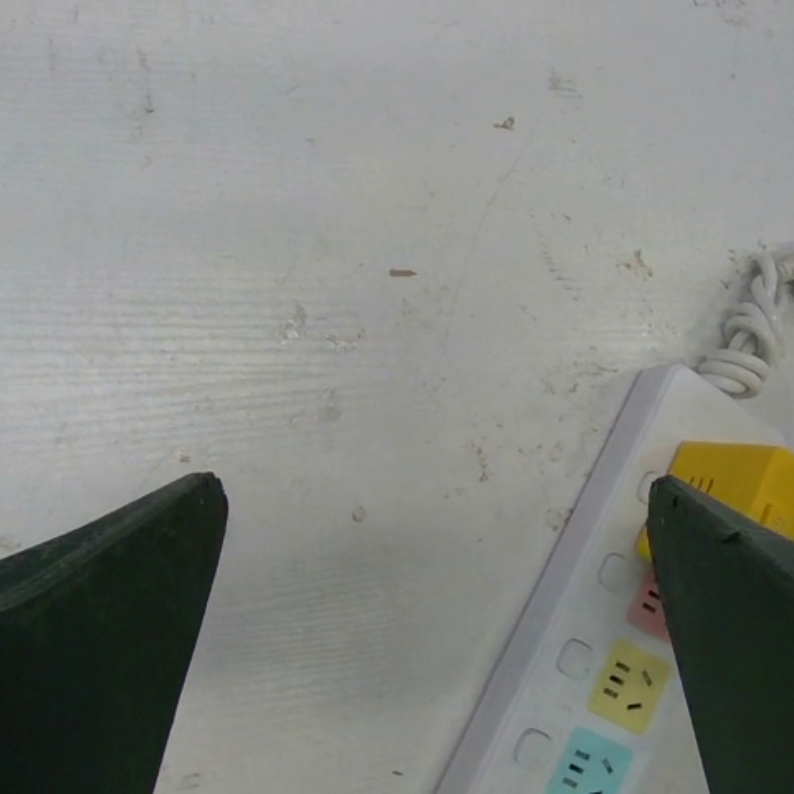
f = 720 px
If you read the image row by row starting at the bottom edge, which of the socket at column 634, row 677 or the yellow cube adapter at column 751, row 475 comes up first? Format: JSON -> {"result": "the socket"}
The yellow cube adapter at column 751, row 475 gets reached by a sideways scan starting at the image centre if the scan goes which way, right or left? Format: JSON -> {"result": "right"}
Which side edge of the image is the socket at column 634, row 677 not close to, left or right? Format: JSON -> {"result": "left"}
